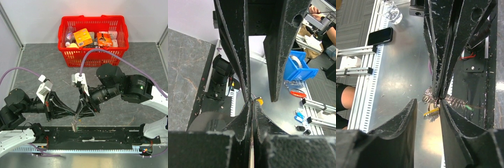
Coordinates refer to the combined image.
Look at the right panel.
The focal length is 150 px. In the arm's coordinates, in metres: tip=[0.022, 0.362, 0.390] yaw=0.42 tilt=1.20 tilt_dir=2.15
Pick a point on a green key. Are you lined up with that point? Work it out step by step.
Green key: pixel (469, 108)
Where the gripper would land if it went straight down: (474, 119)
Offset right in the image ≈ -0.013 m
Offset up in the image ≈ 0.037 m
Image right, in the arm's axes = (cos(yaw), sin(yaw)) = (cos(0.42), sin(0.42)) = (0.913, 0.408)
Image up, in the arm's axes = (-sin(yaw), cos(yaw)) = (-0.408, 0.913)
Move = offset right × image right + offset up × image up = -0.013 × (0.913, 0.408) + 0.037 × (-0.408, 0.913) = (-0.027, 0.028) m
Goal = tip + move = (0.022, 0.362) + (-0.027, 0.028) = (-0.005, 0.390) m
Length of the move = √((-0.027)² + 0.028²) = 0.039 m
Lined up (within 0.02 m)? 0.039 ≥ 0.02, so no
